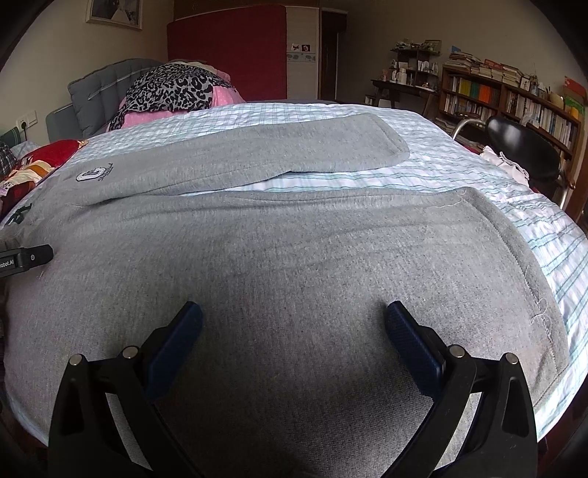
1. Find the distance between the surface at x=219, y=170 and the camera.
I'd estimate 239 mm.
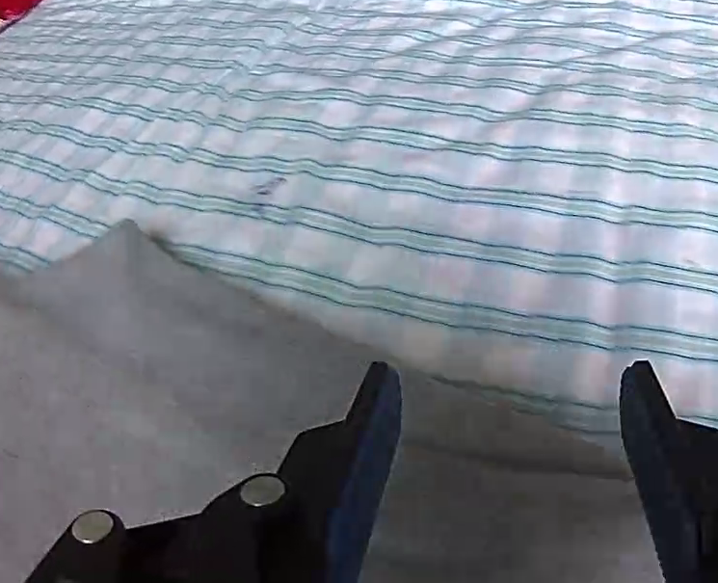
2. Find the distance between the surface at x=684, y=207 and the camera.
I'd estimate 241 mm.
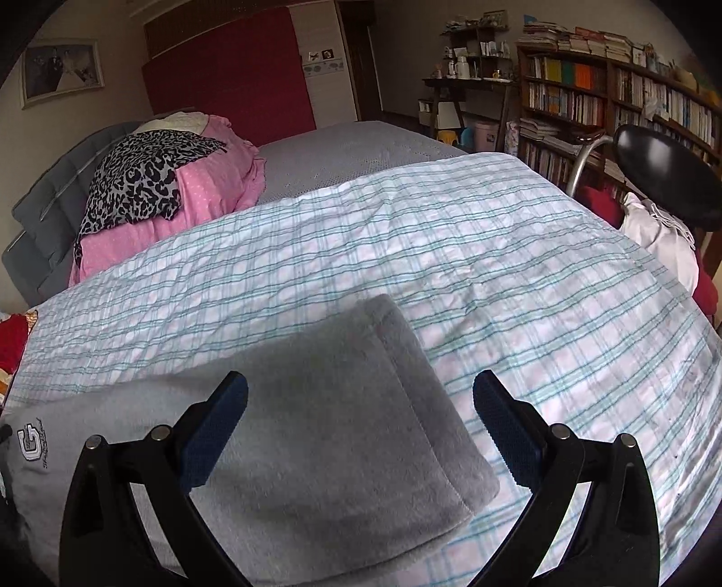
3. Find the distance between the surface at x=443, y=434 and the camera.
I'd estimate 132 mm.
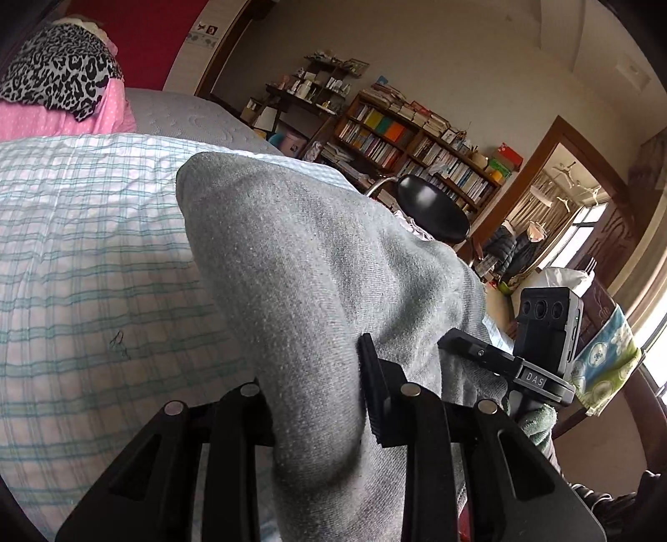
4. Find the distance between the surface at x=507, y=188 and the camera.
I'd estimate 1737 mm.
